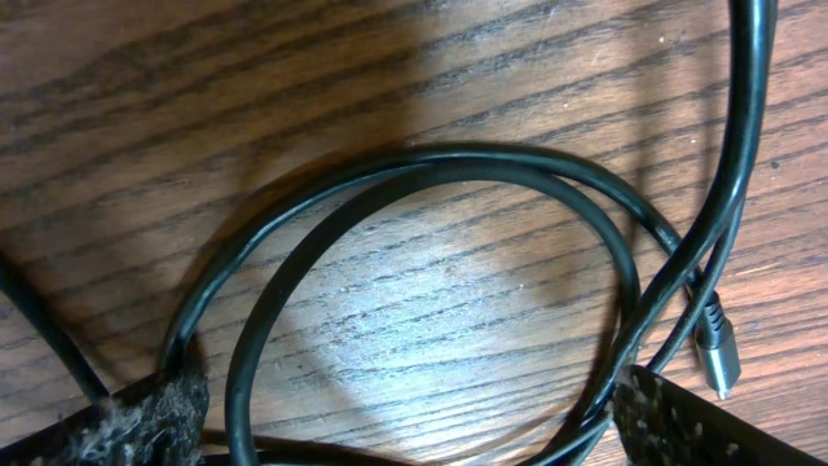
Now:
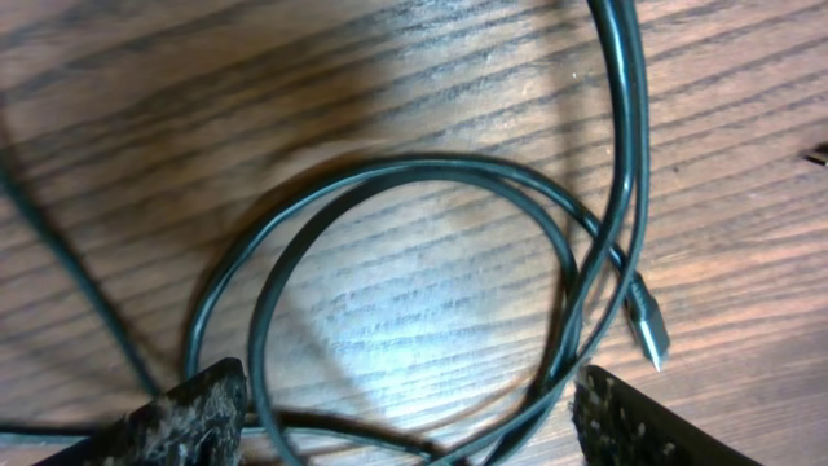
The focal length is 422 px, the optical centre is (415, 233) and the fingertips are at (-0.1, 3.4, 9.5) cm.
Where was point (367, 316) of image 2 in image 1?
[381, 339]
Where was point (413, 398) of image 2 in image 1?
[433, 429]
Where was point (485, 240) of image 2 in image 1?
[530, 251]
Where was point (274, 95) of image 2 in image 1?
[262, 61]
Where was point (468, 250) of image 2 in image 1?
[508, 263]
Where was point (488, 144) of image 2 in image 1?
[542, 131]
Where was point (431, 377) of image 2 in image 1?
[455, 406]
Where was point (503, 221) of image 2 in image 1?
[554, 229]
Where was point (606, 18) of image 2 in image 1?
out of view
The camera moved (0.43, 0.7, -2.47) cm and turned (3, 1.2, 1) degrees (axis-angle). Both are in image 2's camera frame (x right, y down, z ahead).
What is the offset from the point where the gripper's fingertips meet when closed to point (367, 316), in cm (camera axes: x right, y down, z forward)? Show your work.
In image 1: (381, 339)
Lens distortion: small
Corrected for the turn = (381, 339) rotated by (-3, -1.2, -1) degrees = (374, 364)
Parallax in y = 364 - 316 = 48 px
Pixels from centre = 364 - 233 = 131 px
Depth = (focal length · move down - pixels from centre · move ahead) / parallax = (422 · 0.7 - 131 · (-2.47)) / 48 = (295.4 - (-323.57)) / 48 = 618.97 / 48 = 12.9 cm
Right of the camera = (x - centre x) · depth / focal length = (367 - 415) · 12.9 / 422 = -1.5 cm
Down from the camera = (y - centre y) · depth / focal length = (316 - 233) · 12.9 / 422 = 2.5 cm
From the fingertips = (right, down, depth) - fingertips = (-1.5, 2.5, 12.9) - (-0.1, 3.4, 9.5) = (-1.4, -0.9, 3.4) cm
Would the fingertips close on that exact spot? no
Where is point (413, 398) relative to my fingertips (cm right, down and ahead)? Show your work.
In image 1: (433, 429)
Lens distortion: small
Corrected for the turn = (433, 429) rotated by (-3, -1.2, -1) degrees = (428, 456)
Parallax in y = 456 - 398 = 58 px
Pixels from centre = 456 - 233 = 223 px
Depth = (focal length · move down - pixels from centre · move ahead) / parallax = (422 · 0.7 - 223 · (-2.47)) / 58 = (295.4 - (-550.81)) / 58 = 846.21 / 58 = 14.6 cm
Right of the camera = (x - centre x) · depth / focal length = (413 - 415) · 14.6 / 422 = -0.1 cm
Down from the camera = (y - centre y) · depth / focal length = (398 - 233) · 14.6 / 422 = 5.7 cm
From the fingertips = (right, down, depth) - fingertips = (-0.1, 5.7, 14.6) - (-0.1, 3.4, 9.5) = (0.0, 2.3, 5.1) cm
Would the fingertips close on that exact spot? no
